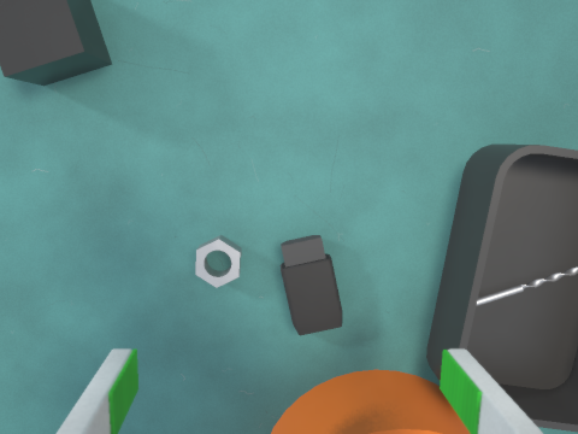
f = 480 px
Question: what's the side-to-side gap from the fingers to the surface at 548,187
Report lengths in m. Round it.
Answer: Close to 0.12m to the right.

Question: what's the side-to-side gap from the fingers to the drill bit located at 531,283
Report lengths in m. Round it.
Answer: Close to 0.11m to the right.

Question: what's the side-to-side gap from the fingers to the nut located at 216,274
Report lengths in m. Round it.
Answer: Close to 0.03m to the left.

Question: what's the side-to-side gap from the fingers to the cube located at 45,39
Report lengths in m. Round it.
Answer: Close to 0.09m to the left.

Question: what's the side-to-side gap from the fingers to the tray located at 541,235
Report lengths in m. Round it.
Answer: Close to 0.12m to the right.

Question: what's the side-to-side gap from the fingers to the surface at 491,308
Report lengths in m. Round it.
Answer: Close to 0.10m to the right.

